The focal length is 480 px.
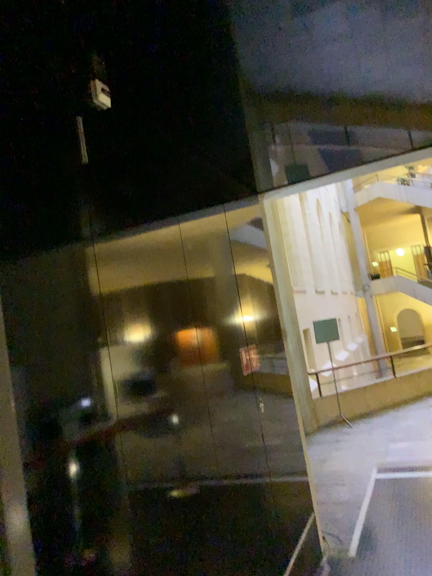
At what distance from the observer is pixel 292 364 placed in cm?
384

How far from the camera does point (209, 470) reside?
84.4 inches

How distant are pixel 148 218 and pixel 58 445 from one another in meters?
1.06

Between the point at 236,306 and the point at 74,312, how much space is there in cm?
166

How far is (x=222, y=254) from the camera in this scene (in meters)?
2.83

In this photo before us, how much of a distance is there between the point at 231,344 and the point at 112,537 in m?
1.51

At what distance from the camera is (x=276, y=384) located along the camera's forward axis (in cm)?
348

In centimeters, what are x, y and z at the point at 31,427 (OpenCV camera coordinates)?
(-46, 37, 120)

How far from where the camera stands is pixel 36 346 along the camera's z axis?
1.29 meters

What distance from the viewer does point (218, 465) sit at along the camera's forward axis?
7.32 feet

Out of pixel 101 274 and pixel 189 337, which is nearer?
pixel 101 274

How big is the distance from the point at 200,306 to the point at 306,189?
1815 millimetres

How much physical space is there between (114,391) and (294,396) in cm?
256

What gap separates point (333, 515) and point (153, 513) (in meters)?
3.41

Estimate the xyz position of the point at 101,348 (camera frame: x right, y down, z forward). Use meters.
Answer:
(-0.38, 0.22, 1.59)

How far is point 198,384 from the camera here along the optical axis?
213cm

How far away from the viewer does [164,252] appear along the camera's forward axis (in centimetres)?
212

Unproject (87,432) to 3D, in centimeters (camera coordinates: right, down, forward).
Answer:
(-38, 45, 143)

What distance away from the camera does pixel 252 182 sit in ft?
12.8
